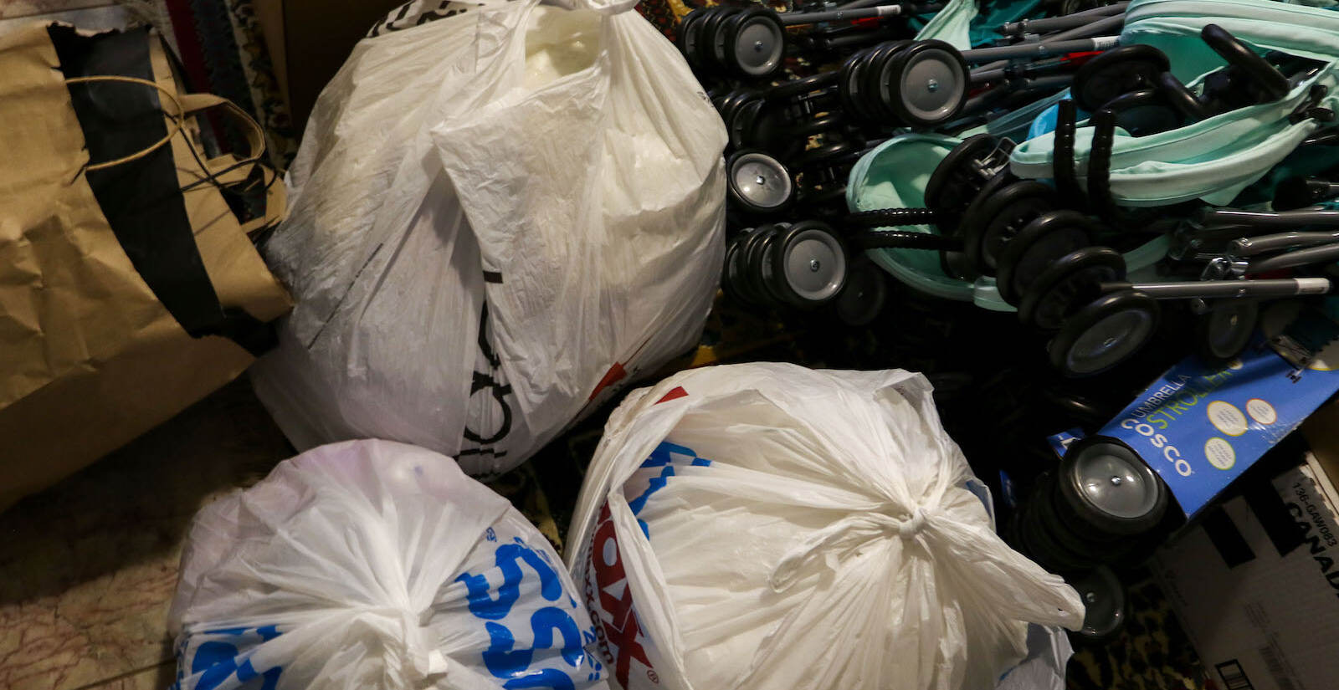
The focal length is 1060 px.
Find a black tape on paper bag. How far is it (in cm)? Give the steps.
Pixel: (146, 183)
Edges: (71, 28), (253, 355)
Apparent size = sqrt((253 - 71)^2 + (355 - 28)^2) = 374 px
True size: about 30.7 cm
Distance = focal length * true size / apparent size = 1060 * 30.7 / 374 = 87.0 cm
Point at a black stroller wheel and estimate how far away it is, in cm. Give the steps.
Pixel: (1105, 333)
Edges: (1053, 364), (1157, 301)
Apparent size = sqrt((1157 - 1053)^2 + (364 - 301)^2) = 122 px
True size: about 11.0 cm
Distance = focal length * true size / apparent size = 1060 * 11.0 / 122 = 95.6 cm
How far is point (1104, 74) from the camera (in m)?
1.084
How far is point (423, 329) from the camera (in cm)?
92.6
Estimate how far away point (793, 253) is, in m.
1.075
